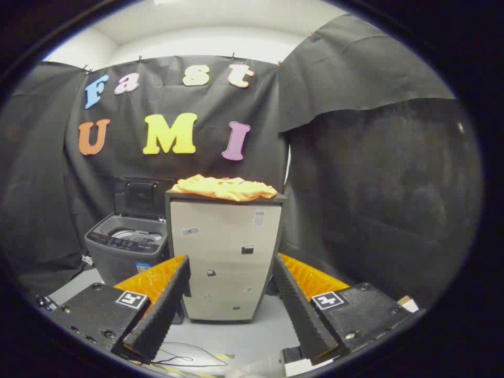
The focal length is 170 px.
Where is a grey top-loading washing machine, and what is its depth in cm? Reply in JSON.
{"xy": [128, 252], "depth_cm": 48.2}
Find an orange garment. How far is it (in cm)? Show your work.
Pixel: (224, 187)
Edge pixels: (176, 182), (277, 194)
Span in pixels = √((277 - 176)² + (194 - 182)²) = 102 px
True span ≈ 32.4 cm
Distance from the camera = focal length × true span / span in pixels = 170 × 32.4 / 102 = 54.0 cm
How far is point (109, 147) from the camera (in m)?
0.92
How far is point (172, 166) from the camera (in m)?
1.04
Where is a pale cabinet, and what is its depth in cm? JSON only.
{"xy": [225, 257], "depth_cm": 54.8}
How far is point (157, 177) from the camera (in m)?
1.04
